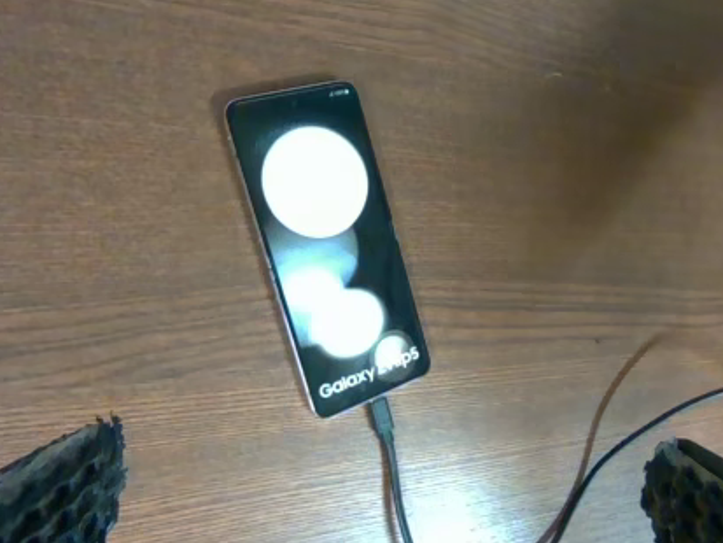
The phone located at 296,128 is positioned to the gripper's left.
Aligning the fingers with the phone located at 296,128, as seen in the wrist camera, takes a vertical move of 0.7 cm up.
